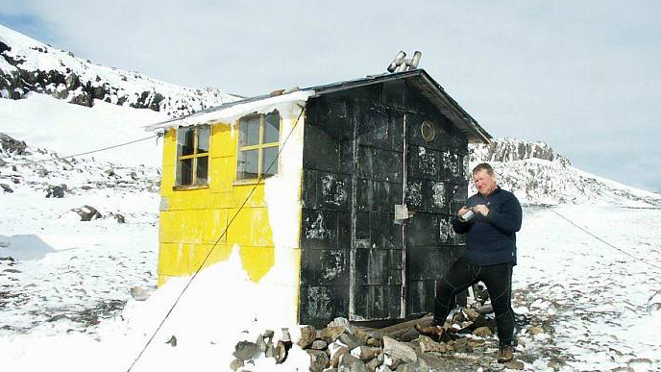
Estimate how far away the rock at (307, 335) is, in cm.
681.2
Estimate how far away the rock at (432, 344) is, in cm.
733.2
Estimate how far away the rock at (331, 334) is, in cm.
713.3
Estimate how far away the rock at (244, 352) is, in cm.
666.0
